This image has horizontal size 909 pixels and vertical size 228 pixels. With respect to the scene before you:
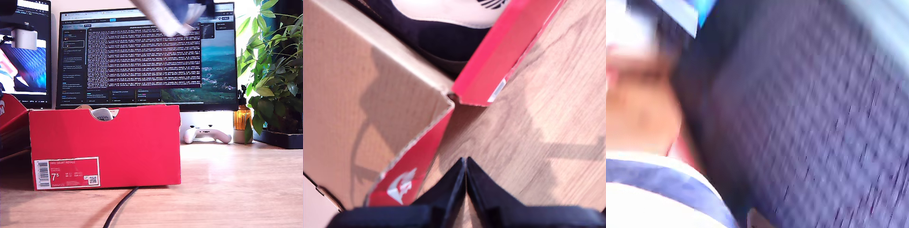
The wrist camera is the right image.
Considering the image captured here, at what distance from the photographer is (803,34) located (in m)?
0.385

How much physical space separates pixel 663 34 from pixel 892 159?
22.07 inches

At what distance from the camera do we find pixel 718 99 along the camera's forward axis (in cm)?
47.1

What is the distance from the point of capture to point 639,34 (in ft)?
2.305

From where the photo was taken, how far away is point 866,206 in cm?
30.7

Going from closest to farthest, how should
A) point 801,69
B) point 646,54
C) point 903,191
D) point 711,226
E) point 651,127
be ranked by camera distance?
point 711,226 → point 903,191 → point 801,69 → point 651,127 → point 646,54

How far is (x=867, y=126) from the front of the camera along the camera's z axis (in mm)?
318

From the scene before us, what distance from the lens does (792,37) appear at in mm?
396

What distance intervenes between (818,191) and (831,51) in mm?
134

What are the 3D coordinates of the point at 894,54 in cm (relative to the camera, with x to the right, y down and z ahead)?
(11.2, -4.9, 31.4)

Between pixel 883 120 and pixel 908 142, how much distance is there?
0.091 feet

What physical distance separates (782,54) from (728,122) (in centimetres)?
10.9

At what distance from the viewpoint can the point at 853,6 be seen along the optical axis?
348 millimetres

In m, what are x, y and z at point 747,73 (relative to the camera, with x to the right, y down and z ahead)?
(-0.013, -0.048, 0.438)

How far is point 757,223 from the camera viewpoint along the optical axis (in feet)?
0.376

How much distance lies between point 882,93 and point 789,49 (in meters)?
0.118

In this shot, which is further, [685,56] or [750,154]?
[685,56]

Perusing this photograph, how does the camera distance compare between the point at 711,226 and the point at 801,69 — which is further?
the point at 801,69

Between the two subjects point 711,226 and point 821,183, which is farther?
point 821,183

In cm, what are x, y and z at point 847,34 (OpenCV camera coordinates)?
(8.2, -7.3, 34.8)

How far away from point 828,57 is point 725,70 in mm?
156

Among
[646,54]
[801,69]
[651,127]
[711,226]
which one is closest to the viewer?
[711,226]

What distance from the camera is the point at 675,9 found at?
62.4cm
